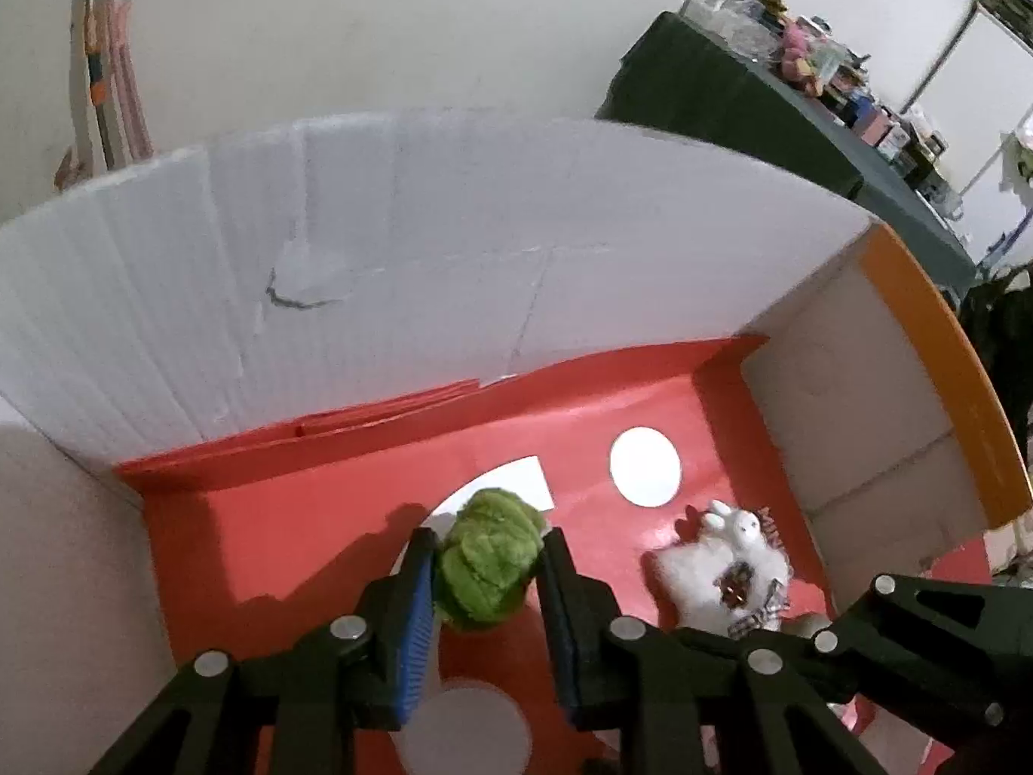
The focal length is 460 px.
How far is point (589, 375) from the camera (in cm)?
16.8
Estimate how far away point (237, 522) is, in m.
0.134
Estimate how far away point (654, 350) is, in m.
0.170
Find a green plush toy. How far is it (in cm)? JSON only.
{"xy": [490, 558], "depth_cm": 10.5}
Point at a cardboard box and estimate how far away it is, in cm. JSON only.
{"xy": [411, 264], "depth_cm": 9.6}
